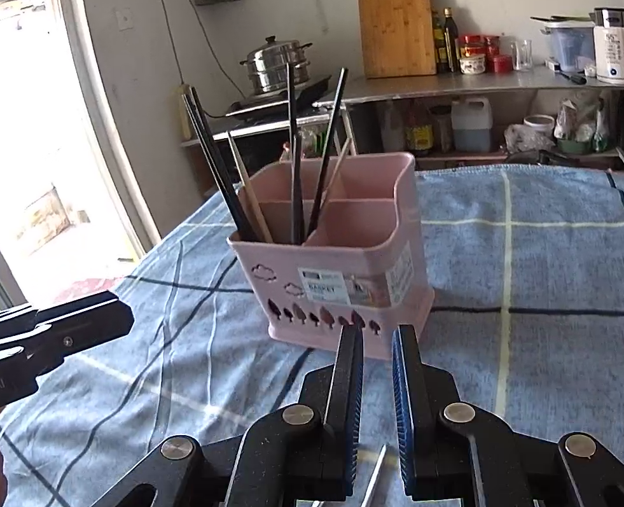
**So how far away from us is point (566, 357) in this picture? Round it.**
0.24m

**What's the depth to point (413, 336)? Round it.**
0.11m

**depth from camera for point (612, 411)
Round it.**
0.19m

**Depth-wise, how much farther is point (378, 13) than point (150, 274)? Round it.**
0.80m

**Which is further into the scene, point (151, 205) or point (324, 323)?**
Point (151, 205)

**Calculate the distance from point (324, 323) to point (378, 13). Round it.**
1.47m

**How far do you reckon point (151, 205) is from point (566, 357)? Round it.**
1.52m

